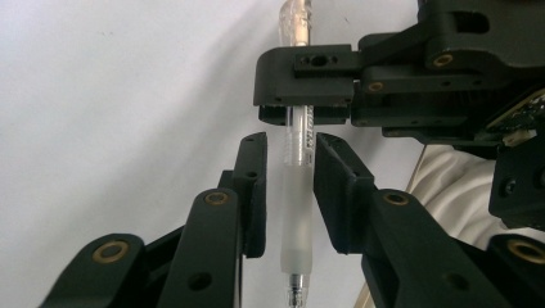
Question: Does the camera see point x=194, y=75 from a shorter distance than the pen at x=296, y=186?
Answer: no

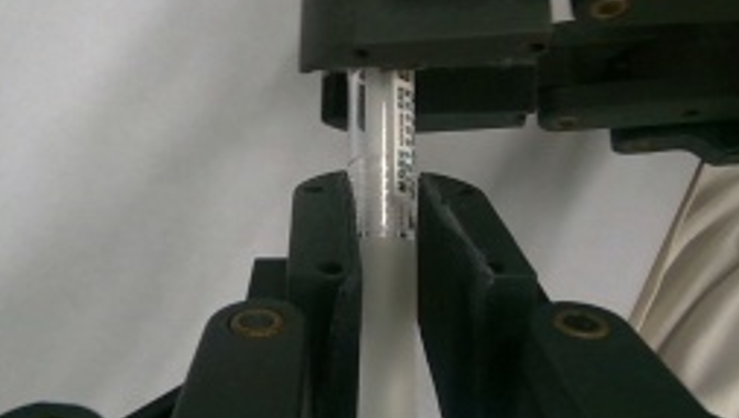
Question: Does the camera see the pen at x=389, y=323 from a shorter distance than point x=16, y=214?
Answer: yes

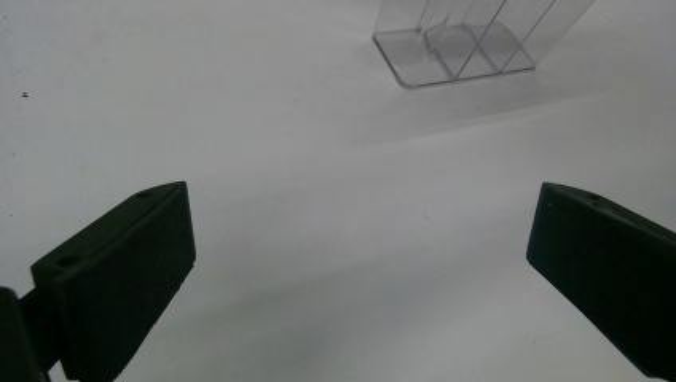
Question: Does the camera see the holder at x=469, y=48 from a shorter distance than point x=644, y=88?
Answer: yes

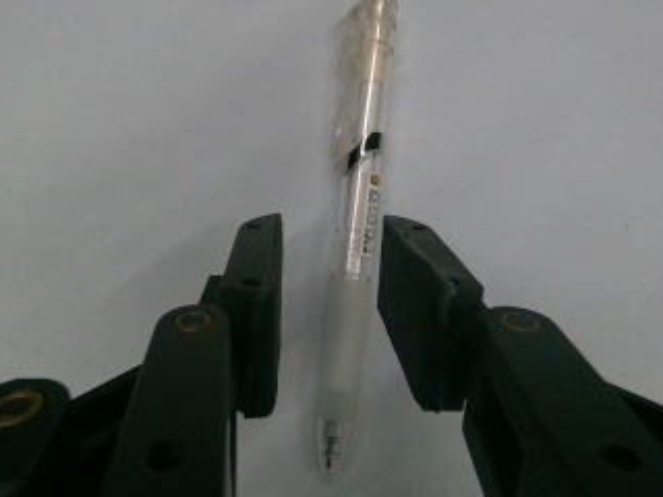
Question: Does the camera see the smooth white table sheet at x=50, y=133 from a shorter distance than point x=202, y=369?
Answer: no

